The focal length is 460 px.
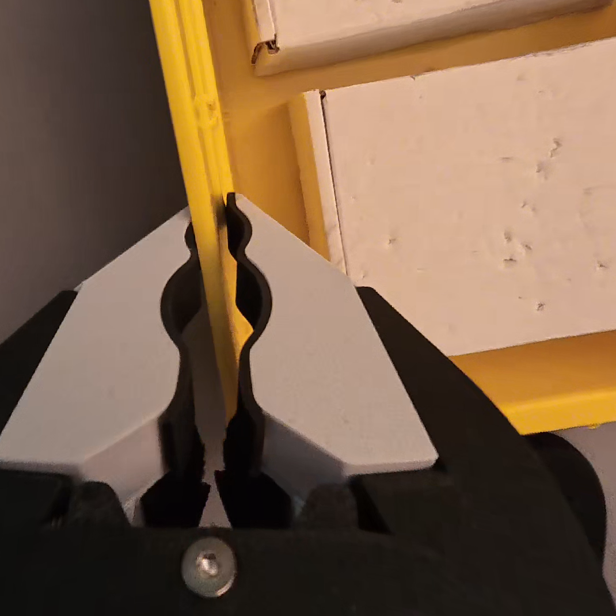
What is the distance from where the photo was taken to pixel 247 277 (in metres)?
0.102

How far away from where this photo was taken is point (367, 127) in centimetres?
15.8

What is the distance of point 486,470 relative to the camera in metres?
0.072

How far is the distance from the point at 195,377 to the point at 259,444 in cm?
17.1

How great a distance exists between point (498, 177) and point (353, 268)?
0.193 feet

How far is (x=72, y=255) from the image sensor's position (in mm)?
207

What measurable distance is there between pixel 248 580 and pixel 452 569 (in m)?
0.022

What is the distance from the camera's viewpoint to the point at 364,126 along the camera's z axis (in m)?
0.158

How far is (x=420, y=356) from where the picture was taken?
87 millimetres

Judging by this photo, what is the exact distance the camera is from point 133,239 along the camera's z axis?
20.9 cm

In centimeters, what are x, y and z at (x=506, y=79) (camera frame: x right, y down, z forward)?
(6.5, -7.7, 16.0)

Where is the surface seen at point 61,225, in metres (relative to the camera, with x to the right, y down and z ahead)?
(-0.116, -0.039, 0.200)

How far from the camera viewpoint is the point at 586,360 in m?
0.224

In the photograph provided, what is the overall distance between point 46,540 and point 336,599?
0.106 feet

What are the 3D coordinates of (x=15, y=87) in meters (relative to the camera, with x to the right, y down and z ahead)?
(-0.128, -0.097, 0.174)

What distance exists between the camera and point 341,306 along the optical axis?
0.311ft
